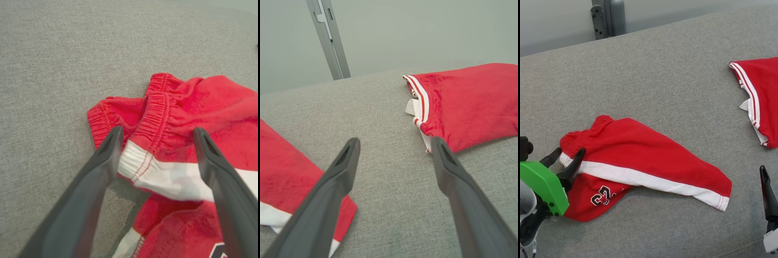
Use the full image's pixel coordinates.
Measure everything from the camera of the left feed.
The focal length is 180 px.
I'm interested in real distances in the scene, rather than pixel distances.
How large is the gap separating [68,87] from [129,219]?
13.3 cm

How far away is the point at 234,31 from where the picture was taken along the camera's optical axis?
33.5 centimetres

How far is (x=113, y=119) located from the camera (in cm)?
15.1

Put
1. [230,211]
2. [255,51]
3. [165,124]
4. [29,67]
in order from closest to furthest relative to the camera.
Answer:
[230,211] < [165,124] < [29,67] < [255,51]

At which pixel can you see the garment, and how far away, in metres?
(225,118), 0.130 metres

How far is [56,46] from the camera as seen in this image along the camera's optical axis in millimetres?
195

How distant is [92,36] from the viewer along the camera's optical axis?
0.706ft

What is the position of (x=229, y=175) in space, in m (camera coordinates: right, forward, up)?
(0.042, 0.068, -0.020)

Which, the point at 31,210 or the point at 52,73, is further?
the point at 52,73

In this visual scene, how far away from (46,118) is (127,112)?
7.2 centimetres

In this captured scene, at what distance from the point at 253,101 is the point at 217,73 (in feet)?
0.40

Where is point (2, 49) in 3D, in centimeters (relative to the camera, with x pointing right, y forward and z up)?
(-12.3, 17.8, 7.8)

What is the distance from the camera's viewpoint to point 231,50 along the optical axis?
0.29m

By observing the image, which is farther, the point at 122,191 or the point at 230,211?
the point at 122,191

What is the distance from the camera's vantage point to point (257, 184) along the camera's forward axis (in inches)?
5.12

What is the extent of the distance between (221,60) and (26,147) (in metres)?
0.29

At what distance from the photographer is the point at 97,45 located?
210 millimetres

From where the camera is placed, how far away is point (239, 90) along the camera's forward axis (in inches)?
6.03
